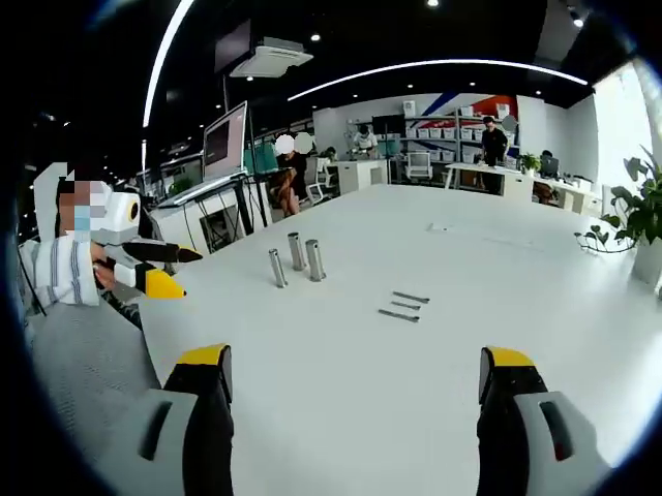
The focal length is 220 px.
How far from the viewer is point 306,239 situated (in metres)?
0.52

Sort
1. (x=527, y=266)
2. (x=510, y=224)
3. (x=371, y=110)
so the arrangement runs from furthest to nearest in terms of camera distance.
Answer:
(x=371, y=110)
(x=510, y=224)
(x=527, y=266)

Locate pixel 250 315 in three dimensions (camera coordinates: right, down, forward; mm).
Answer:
(-134, 89, 282)

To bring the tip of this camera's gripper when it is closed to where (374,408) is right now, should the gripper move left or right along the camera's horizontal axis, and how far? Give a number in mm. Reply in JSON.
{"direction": "right", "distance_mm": 21}

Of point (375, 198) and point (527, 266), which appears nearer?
point (527, 266)

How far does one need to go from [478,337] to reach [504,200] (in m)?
0.73

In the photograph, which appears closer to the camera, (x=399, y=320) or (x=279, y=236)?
(x=399, y=320)

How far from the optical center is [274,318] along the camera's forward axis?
27.4 centimetres

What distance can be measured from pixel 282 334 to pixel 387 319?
12.8 cm

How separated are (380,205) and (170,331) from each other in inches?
26.98

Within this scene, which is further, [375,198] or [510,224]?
[375,198]

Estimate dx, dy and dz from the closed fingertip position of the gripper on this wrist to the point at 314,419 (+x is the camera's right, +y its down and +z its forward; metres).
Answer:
(-0.030, 0.080, 0.021)

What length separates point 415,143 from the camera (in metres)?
3.96

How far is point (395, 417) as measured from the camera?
139 mm

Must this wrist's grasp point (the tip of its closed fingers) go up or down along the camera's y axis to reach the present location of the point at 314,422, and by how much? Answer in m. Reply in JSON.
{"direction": "down", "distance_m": 0.081}

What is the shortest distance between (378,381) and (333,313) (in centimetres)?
11.5

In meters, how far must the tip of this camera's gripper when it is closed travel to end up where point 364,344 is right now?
0.10

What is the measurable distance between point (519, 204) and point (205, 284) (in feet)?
3.35

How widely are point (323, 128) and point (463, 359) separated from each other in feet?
20.60

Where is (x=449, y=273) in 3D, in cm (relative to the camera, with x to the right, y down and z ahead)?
(16.5, 3.2, 31.8)

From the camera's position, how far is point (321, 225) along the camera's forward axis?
597mm

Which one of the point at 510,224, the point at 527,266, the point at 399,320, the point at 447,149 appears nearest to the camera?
the point at 399,320

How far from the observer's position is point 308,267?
0.39 metres

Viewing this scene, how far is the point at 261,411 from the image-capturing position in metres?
0.15

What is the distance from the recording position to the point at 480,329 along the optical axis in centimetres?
20.7

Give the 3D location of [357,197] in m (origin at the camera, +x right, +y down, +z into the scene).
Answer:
(0.050, -0.224, 0.870)

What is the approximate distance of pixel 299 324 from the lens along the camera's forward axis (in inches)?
10.23
